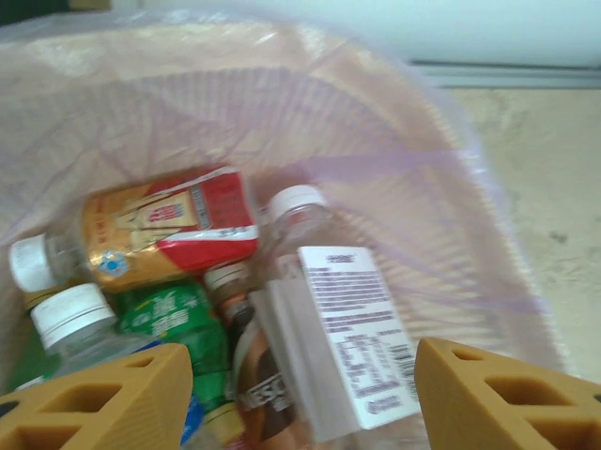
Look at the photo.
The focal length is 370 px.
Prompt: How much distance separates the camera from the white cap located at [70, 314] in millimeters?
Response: About 174 millimetres from the camera.

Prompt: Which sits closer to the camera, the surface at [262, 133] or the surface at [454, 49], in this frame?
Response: The surface at [262, 133], I think.

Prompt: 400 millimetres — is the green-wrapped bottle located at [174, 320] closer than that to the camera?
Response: Yes

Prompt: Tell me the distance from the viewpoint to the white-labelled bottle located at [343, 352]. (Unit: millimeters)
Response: 172 millimetres from the camera.

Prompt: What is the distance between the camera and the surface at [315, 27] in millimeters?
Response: 149 millimetres, roughly.

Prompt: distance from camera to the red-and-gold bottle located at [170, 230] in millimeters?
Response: Maybe 203 millimetres.

